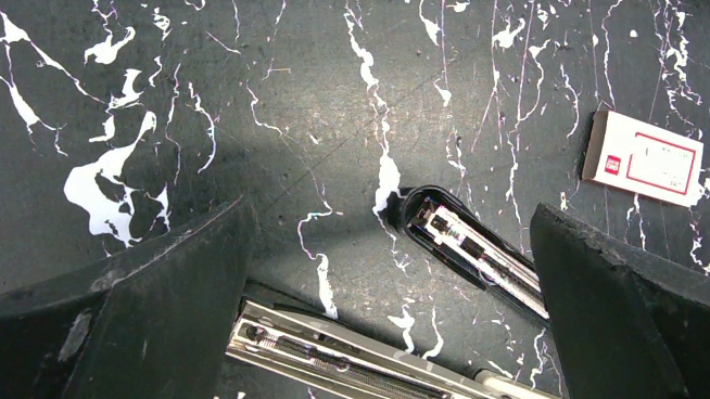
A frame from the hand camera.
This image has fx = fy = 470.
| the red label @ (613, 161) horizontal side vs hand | right |
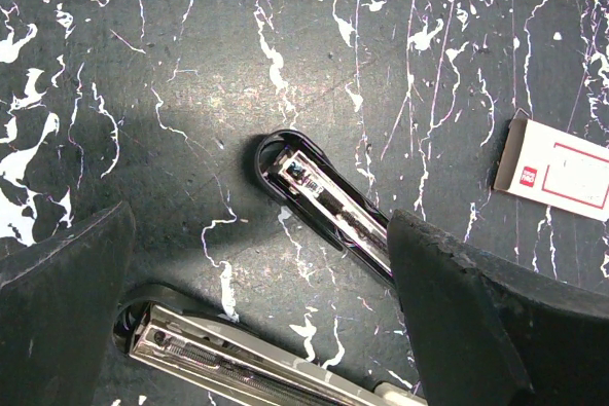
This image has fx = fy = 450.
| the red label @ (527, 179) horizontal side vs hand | right |
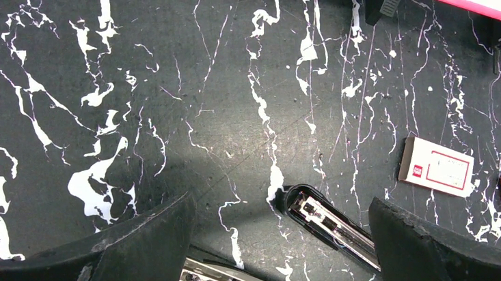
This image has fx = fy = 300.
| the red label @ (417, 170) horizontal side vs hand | right |
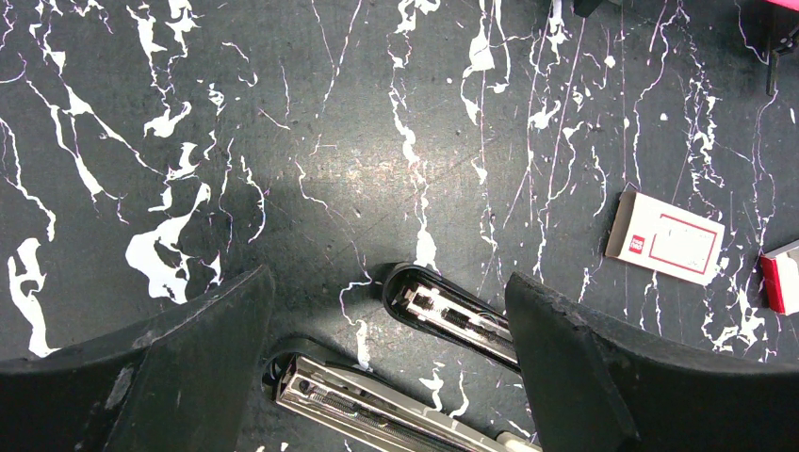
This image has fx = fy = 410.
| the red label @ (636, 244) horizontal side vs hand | right |
